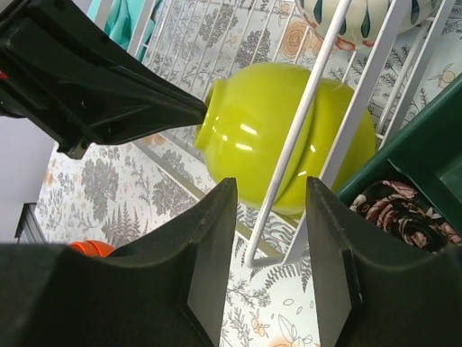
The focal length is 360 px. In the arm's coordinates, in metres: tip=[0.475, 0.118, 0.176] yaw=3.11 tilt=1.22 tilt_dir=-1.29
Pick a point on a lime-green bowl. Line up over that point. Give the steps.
Lime-green bowl: at (252, 105)
Going straight down, the gripper lands at: (360, 197)
Offset right in the picture ~ -0.047 m
Offset up in the picture ~ 0.056 m
Picture right, in the arm's axes = (cos(yaw), sin(yaw)) = (cos(3.11), sin(3.11)) = (-1.000, 0.032)
Picture up, in the arm's axes = (-sin(yaw), cos(yaw)) = (-0.032, -1.000)
Move = offset right * picture right + offset up * picture up = -0.047 * (-1.000, 0.032) + 0.056 * (-0.032, -1.000) = (0.045, -0.058) m
Target = tip + move = (0.475, 0.118) + (0.045, -0.058) = (0.520, 0.060) m
Length of the move = sqrt(0.045**2 + (-0.058)**2) = 0.073 m
Already lined up (within 0.02 m)? 0.073 >= 0.02, so no
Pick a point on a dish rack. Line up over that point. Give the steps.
Dish rack: at (229, 1)
Going straight down, the gripper lands at: (360, 197)
Offset right in the picture ~ -0.203 m
Offset up in the picture ~ 0.261 m
Picture right, in the arm's axes = (cos(yaw), sin(yaw)) = (cos(3.11), sin(3.11)) = (-1.000, 0.032)
Picture up, in the arm's axes = (-sin(yaw), cos(yaw)) = (-0.032, -1.000)
Move = offset right * picture right + offset up * picture up = -0.203 * (-1.000, 0.032) + 0.261 * (-0.032, -1.000) = (0.195, -0.267) m
Target = tip + move = (0.475, 0.118) + (0.195, -0.267) = (0.670, -0.149) m
Length of the move = sqrt(0.195**2 + (-0.267)**2) = 0.331 m
Already lined up (within 0.02 m)? 0.331 >= 0.02, so no
